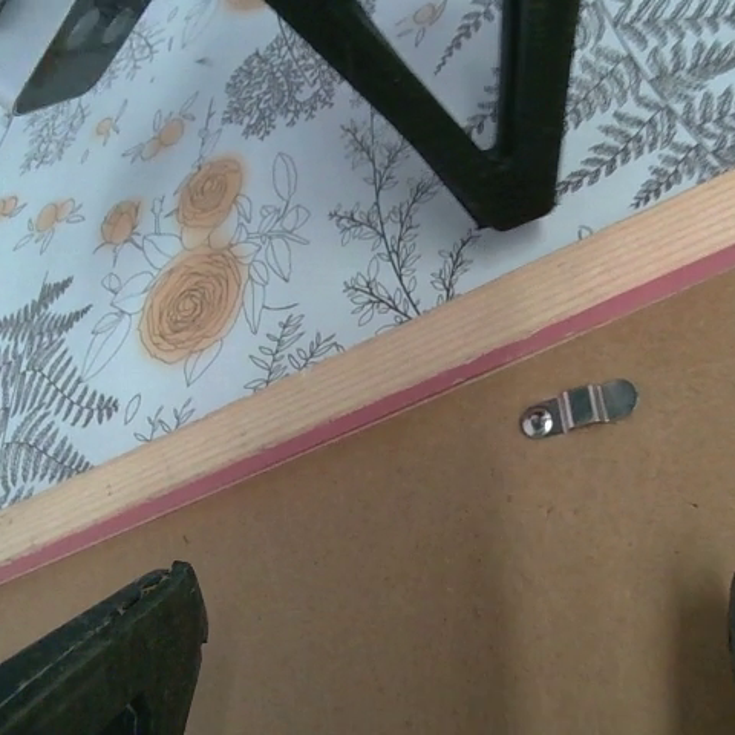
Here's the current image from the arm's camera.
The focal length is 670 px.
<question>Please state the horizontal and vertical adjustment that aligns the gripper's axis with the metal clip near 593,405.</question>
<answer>Right by 0.025 meters, up by 0.011 meters</answer>
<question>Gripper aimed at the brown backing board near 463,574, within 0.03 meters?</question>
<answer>Yes</answer>
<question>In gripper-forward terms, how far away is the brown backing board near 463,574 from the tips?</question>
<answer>About 0.027 meters</answer>
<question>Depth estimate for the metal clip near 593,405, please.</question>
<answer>About 0.127 meters</answer>
